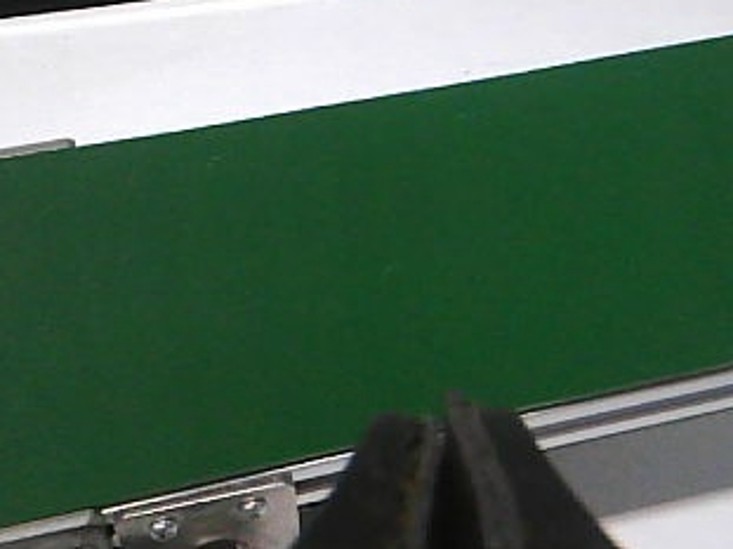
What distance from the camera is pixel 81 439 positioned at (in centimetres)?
34.0

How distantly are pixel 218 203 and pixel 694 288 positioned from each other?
0.16m

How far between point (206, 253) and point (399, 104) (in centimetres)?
9.7

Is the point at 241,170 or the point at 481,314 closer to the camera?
the point at 481,314

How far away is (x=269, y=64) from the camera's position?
0.56 m

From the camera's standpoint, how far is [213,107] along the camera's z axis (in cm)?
54.0

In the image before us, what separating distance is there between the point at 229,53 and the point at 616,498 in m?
0.30

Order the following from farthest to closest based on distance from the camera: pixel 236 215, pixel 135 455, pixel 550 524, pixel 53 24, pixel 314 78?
pixel 53 24 > pixel 314 78 > pixel 236 215 > pixel 135 455 > pixel 550 524

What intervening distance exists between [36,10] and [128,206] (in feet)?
0.80

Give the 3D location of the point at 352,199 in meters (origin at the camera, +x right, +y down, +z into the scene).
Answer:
(-0.005, -0.026, 0.398)

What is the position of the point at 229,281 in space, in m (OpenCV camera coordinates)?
(-0.044, 0.002, 0.377)

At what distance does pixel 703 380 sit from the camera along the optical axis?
34.5 cm

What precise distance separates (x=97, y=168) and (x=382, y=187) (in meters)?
0.10

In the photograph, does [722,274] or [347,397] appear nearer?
[347,397]

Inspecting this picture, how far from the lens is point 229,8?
0.59 m

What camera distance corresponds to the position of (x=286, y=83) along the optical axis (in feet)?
1.80

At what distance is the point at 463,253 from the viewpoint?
37.9 centimetres

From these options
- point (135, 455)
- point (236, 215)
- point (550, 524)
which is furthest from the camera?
point (236, 215)

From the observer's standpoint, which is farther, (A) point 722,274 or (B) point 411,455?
(A) point 722,274

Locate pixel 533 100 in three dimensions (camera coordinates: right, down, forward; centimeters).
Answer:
(6.3, -6.5, 42.7)

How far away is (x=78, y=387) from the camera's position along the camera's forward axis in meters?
0.35

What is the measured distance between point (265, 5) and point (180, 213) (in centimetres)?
22.7

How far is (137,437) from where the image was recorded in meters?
0.34
